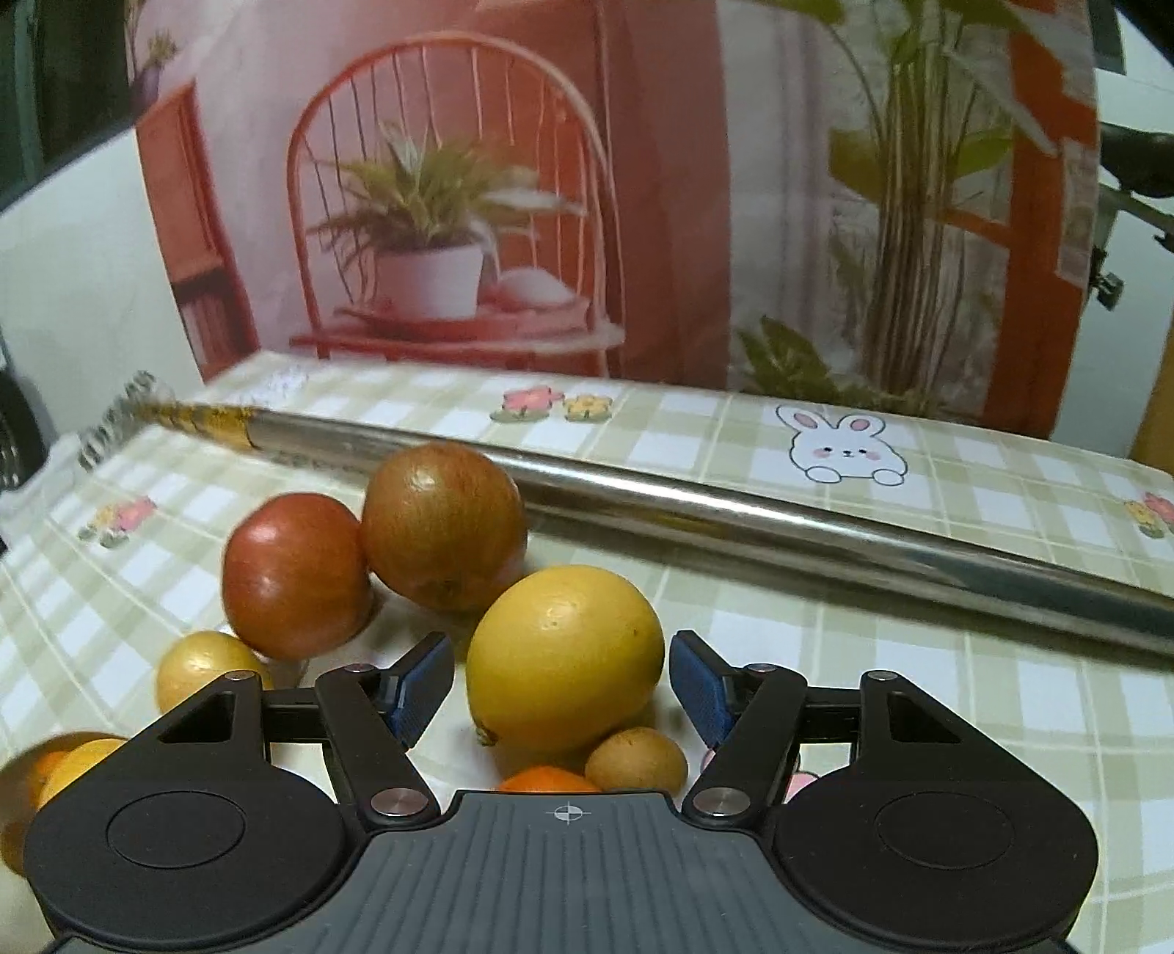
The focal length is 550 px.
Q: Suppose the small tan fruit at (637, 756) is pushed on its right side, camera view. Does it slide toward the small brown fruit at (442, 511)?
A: yes
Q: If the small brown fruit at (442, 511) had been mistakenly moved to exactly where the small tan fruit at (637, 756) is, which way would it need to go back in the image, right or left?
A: left
